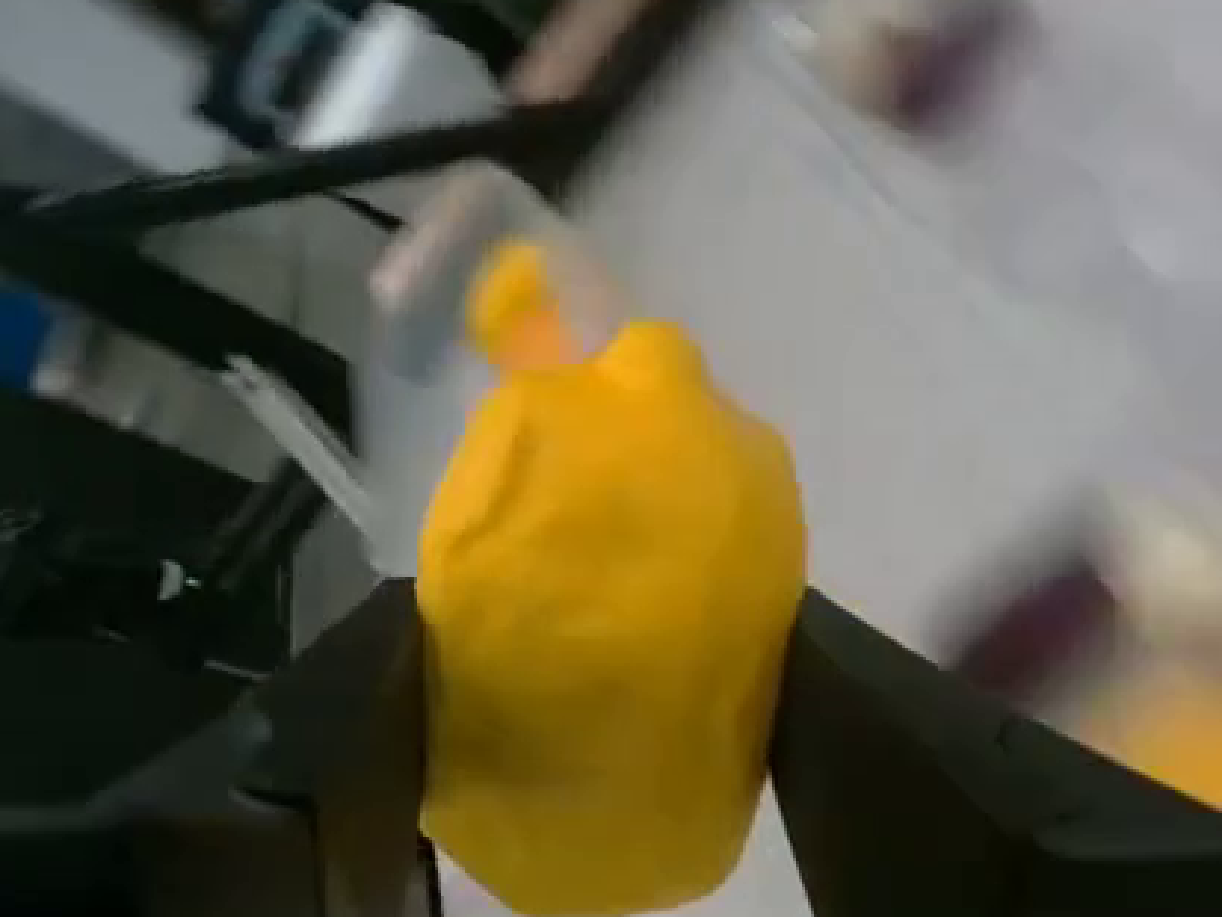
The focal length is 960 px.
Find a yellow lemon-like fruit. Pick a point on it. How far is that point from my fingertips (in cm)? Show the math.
Where the fingertips would meet: at (606, 616), depth ≈ 10.9 cm
Yellow lemon-like fruit: at (605, 655), depth ≈ 8.9 cm
Ahead = object depth - fingertip depth = 8.9 - 10.9 = -2.0 cm
Right of the fingertips ≈ -0.2 cm
Down from the fingertips ≈ 0.0 cm
Straight-line distance = sqrt(ahead^2 + right^2 + down^2) = sqrt((-2.0)^2 + (-0.2)^2 + 0.0^2) = 2.0 cm
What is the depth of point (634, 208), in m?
0.483
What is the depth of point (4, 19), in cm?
376.8
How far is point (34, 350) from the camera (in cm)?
382.5
